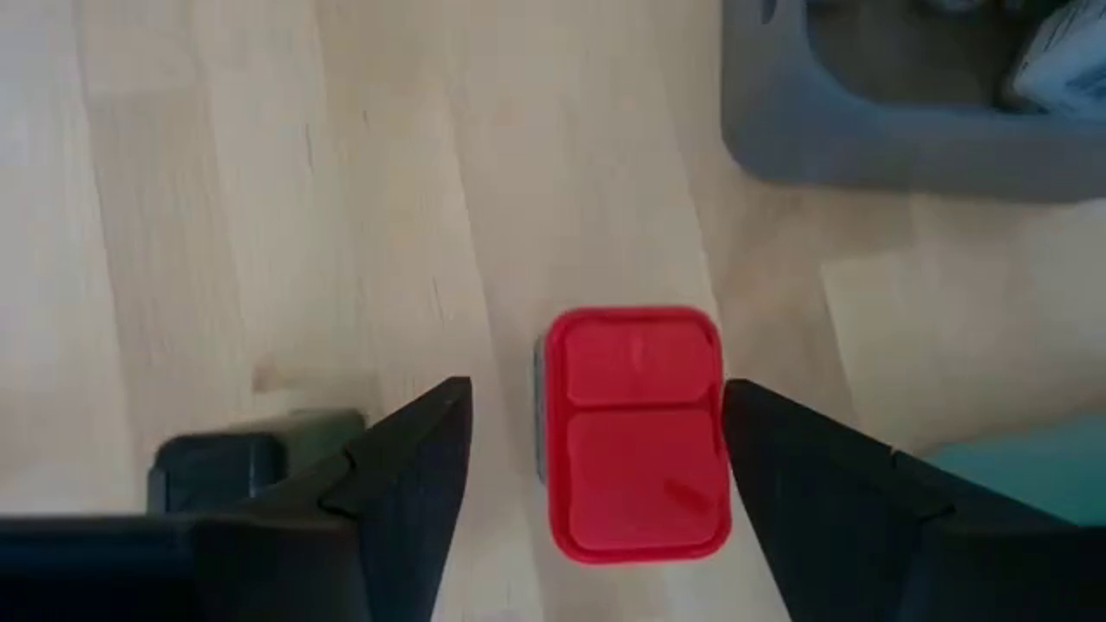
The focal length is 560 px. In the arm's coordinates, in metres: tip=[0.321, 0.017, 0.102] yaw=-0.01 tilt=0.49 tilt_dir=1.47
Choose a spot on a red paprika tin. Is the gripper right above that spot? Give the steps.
Red paprika tin: at (635, 434)
Spot straight below the gripper: (584, 398)
Offset right in the image ≈ 0.013 m
Offset up in the image ≈ -0.010 m
Image right, in the arm's axes = (cos(yaw), sin(yaw)) = (cos(-0.01), sin(-0.01)) = (1.000, -0.010)
Image up, in the arm's axes = (-sin(yaw), cos(yaw)) = (0.010, 1.000)
Move = offset right × image right + offset up × image up = 0.013 × (1.000, -0.010) + (-0.010) × (0.010, 1.000) = (0.013, -0.010) m
New position = tip + move = (0.321, 0.017) + (0.013, -0.010) = (0.334, 0.007) m
Length of the move = √(0.013² + (-0.010)²) = 0.016 m
Lined up (within 0.02 m)? 0.016 < 0.02, so yes
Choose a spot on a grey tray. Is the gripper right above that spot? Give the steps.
Grey tray: at (899, 121)
Spot straight below the gripper: (584, 398)
Offset right in the image ≈ 0.092 m
Offset up in the image ≈ 0.079 m
Image right, in the arm's axes = (cos(yaw), sin(yaw)) = (cos(-0.01), sin(-0.01)) = (1.000, -0.010)
Image up, in the arm's axes = (-sin(yaw), cos(yaw)) = (0.010, 1.000)
Move = offset right × image right + offset up × image up = 0.092 × (1.000, -0.010) + 0.079 × (0.010, 1.000) = (0.093, 0.078) m
New position = tip + move = (0.321, 0.017) + (0.093, 0.078) = (0.414, 0.095) m
Length of the move = √(0.093² + 0.078²) = 0.121 m
Lined up (within 0.02 m)? 0.121 ≥ 0.02, so no
